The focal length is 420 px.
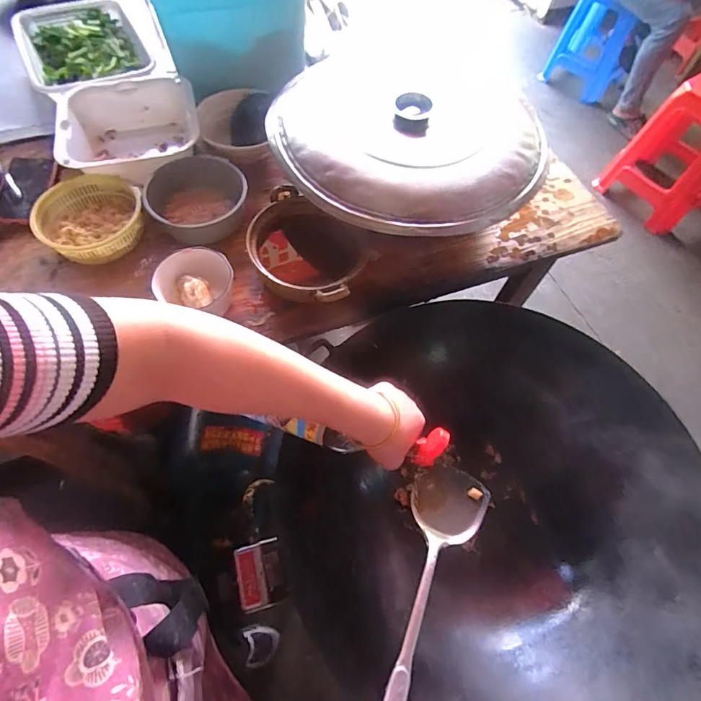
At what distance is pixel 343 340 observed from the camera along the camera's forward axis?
65.3 centimetres

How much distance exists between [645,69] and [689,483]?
7.959 feet

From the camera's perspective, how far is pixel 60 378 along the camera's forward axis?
0.774ft

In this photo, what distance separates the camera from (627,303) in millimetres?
1775

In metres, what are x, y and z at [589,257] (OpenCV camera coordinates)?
(1.046, -0.409, 1.829)

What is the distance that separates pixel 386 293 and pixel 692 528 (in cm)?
50.0

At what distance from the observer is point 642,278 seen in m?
1.83

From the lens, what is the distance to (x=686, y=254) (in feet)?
6.13

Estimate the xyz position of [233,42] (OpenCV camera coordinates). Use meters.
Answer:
(-0.225, -0.591, 0.801)

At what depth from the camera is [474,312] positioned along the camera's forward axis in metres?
0.69

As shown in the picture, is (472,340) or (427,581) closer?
(427,581)

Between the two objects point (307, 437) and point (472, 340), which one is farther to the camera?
point (472, 340)

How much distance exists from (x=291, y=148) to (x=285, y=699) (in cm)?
119.9

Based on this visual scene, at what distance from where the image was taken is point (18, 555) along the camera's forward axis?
218 mm

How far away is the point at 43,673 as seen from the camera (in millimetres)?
215

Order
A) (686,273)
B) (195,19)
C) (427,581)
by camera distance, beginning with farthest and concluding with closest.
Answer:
(686,273) → (195,19) → (427,581)

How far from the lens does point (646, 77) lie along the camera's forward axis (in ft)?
6.70

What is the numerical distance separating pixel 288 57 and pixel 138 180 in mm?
433

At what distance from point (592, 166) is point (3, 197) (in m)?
2.29

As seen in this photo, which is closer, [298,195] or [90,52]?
[298,195]

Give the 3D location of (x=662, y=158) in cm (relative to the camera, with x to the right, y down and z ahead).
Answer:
(143.0, -88.1, 191.5)

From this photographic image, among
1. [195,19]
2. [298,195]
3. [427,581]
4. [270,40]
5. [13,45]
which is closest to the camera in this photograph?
[427,581]

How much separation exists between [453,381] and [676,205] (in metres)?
1.75
